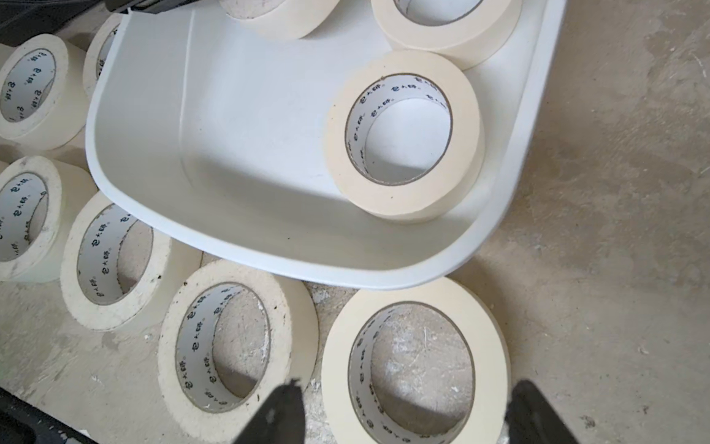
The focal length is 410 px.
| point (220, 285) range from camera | 12.9 inches |
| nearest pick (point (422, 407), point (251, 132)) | point (422, 407) |
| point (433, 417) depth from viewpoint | 11.2 inches |
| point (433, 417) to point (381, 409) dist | 1.4 inches |
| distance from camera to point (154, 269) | 13.8 inches |
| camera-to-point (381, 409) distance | 11.7 inches |
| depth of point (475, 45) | 11.1 inches |
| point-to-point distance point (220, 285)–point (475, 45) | 9.9 inches |
